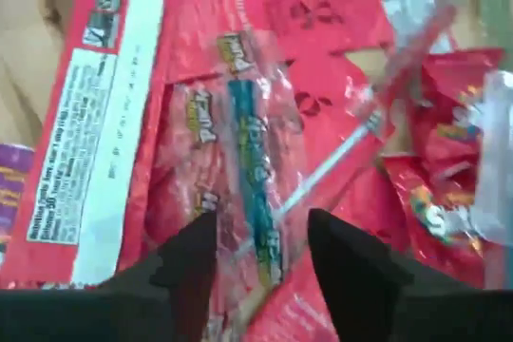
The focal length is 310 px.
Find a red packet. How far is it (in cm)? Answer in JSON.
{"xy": [75, 243], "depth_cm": 11.2}
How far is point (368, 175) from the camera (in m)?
0.148
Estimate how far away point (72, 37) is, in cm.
12.9
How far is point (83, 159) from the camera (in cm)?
11.8
